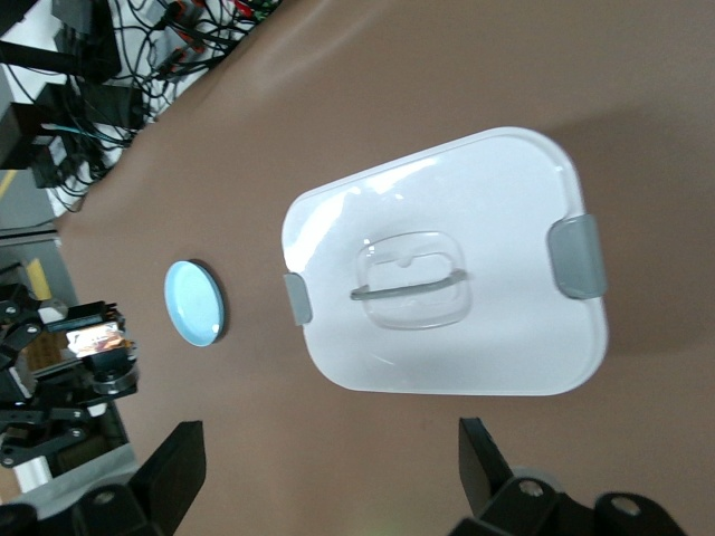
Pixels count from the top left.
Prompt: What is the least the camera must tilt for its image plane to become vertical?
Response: 53 degrees

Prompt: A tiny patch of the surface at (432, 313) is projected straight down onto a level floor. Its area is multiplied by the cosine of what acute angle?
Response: 2 degrees

